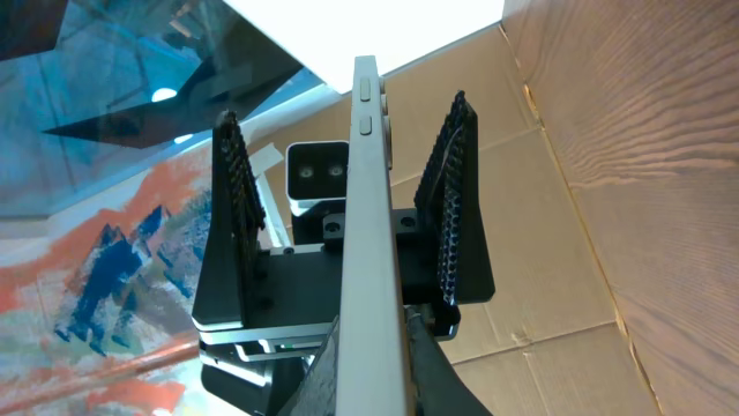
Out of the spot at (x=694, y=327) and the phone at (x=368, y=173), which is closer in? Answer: It's the phone at (x=368, y=173).
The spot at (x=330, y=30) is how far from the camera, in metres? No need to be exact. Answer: It's roughly 0.58 m from the lens.
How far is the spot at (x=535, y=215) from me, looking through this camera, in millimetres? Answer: Around 703 mm.
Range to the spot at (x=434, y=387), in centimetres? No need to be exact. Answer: The depth is 6 cm.
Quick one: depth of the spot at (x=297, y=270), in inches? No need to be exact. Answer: Approximately 7 in.
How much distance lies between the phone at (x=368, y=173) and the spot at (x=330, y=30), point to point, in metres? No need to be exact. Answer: Somewhere around 0.55 m.
